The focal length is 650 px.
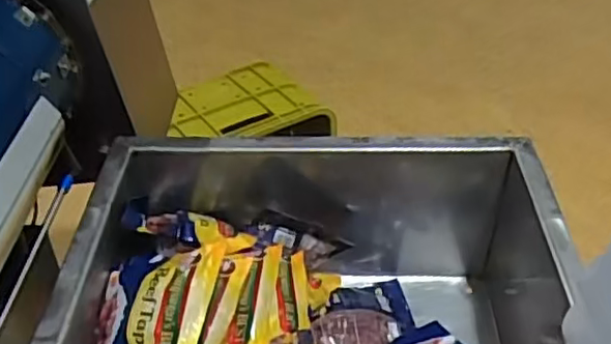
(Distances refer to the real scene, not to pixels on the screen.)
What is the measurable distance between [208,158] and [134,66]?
0.958 feet

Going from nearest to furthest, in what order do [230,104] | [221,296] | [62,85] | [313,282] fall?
1. [221,296]
2. [62,85]
3. [313,282]
4. [230,104]

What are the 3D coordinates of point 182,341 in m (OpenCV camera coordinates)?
(-0.111, 0.153, 0.593)

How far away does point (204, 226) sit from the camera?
30.04 inches

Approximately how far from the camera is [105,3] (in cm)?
90.9

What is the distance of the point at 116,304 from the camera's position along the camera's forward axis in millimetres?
651

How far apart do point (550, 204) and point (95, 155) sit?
1.913ft

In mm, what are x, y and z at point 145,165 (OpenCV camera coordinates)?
(-198, -8, 816)

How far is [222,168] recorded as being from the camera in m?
0.819

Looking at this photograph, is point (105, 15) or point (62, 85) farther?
point (105, 15)

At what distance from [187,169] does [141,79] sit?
0.927 ft

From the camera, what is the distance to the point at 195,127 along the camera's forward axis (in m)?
1.283

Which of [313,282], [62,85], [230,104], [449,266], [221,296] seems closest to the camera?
[221,296]

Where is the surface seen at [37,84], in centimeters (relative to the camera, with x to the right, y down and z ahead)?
(-26.8, -8.8, 66.4)

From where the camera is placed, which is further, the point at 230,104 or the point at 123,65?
the point at 230,104

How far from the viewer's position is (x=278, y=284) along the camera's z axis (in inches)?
28.55

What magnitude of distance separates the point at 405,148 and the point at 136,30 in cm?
45.8

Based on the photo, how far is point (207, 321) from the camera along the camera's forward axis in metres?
0.624

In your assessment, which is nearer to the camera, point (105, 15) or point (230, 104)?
point (105, 15)

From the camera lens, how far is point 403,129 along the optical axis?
240.6 centimetres

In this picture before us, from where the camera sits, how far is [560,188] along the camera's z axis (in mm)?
1981

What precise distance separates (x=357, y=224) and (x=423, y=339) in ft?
0.645

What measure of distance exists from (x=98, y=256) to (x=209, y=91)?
0.697 meters
